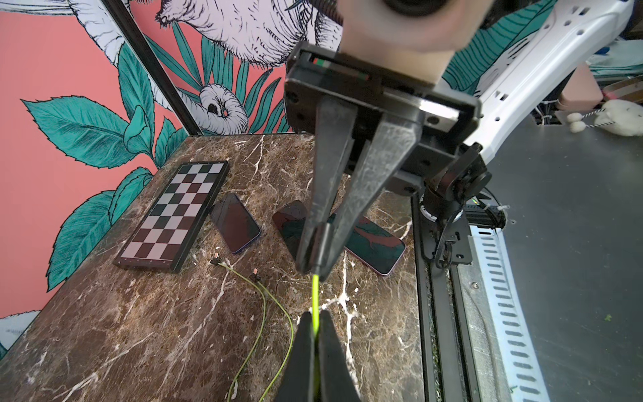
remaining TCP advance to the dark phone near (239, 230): 33cm
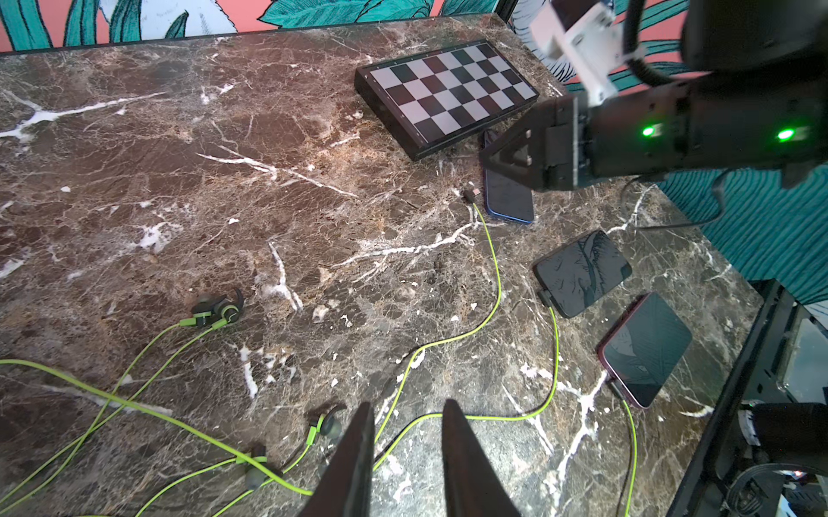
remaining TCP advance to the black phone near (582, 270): 26cm
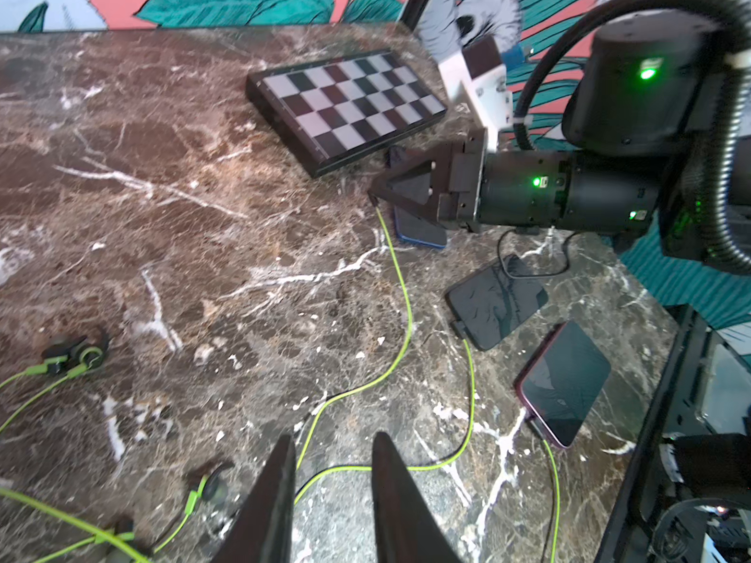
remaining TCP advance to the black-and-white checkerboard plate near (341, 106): 40cm
